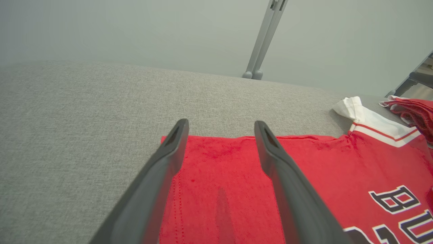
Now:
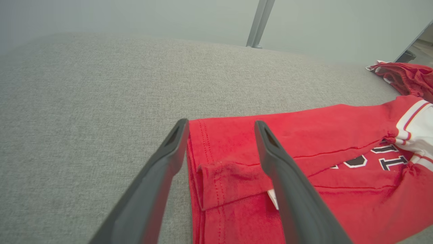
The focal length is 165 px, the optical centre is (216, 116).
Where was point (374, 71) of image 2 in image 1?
[389, 108]
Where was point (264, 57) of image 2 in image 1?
[268, 99]
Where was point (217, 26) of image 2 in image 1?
[214, 56]
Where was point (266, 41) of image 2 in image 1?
[266, 70]
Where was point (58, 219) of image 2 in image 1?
out of view
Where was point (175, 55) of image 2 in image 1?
[161, 101]
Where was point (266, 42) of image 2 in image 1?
[266, 71]
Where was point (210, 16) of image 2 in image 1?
[207, 45]
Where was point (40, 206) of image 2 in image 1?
out of view
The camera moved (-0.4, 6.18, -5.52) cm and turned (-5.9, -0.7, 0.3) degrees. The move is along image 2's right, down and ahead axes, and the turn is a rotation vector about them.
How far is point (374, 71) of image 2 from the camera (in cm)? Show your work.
In image 1: (389, 108)
Lens distortion: too large to triangulate
Depth ≈ 43.1 cm
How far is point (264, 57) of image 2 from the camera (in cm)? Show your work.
In image 1: (268, 99)
Lens distortion: small
Corrected for the turn = (268, 99) rotated by (5.9, 0.7, -0.3) degrees = (271, 81)
Disparity in y = 81 - 57 = 24 px
Pixels from centre = 81 - 116 = -35 px
Depth = (focal length * move down - pixels from centre * move ahead) / disparity = (165 * 6.18 - (-35) * (-5.52)) / 24 = (1019.7 - 193.2) / 24 = 826.5 / 24 = 34.4 cm
